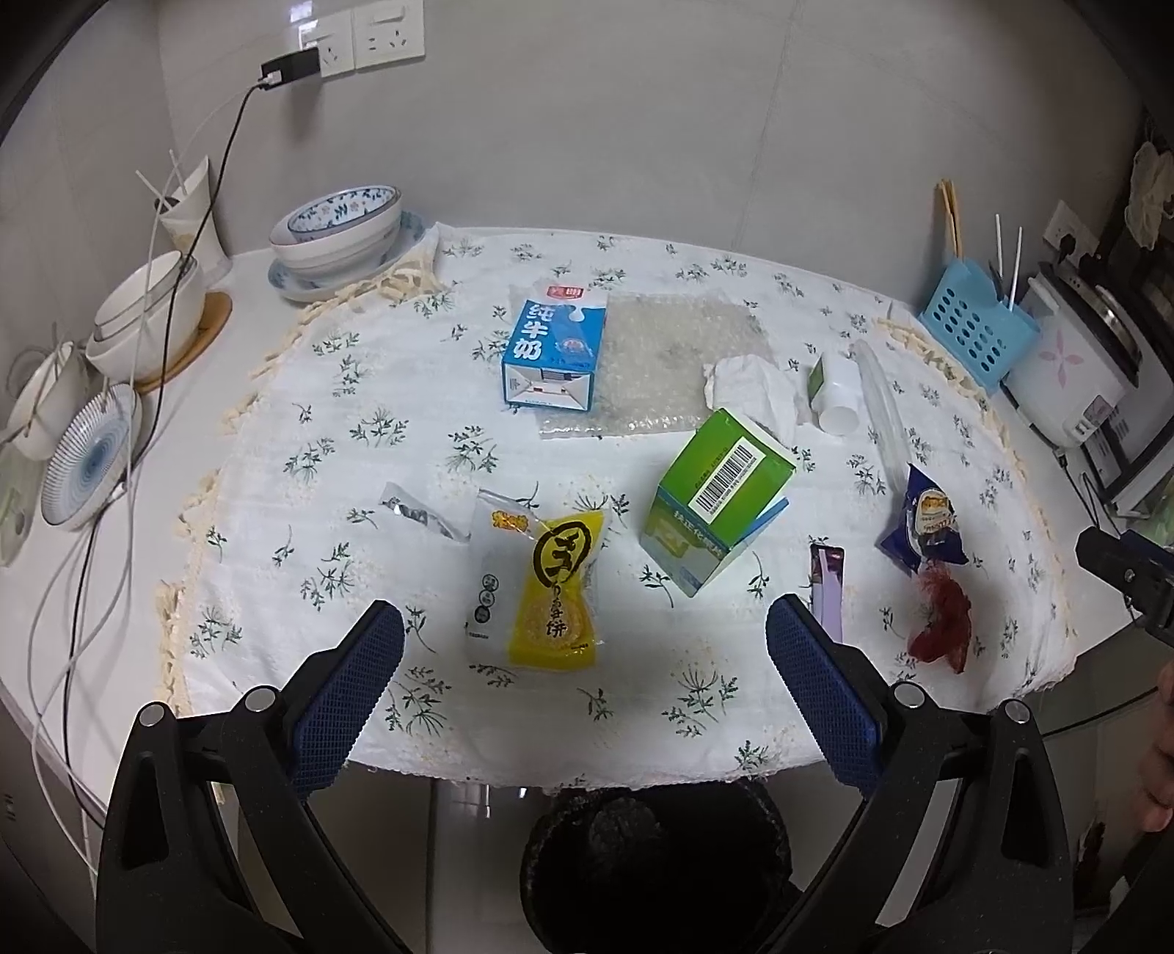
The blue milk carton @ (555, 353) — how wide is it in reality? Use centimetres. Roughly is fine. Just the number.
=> 6
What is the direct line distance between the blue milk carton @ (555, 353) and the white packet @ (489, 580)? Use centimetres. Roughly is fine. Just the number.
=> 16
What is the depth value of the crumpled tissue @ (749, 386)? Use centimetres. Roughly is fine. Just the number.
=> 32
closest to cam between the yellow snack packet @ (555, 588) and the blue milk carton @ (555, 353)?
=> yellow snack packet
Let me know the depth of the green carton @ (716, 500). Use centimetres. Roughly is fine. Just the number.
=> 20
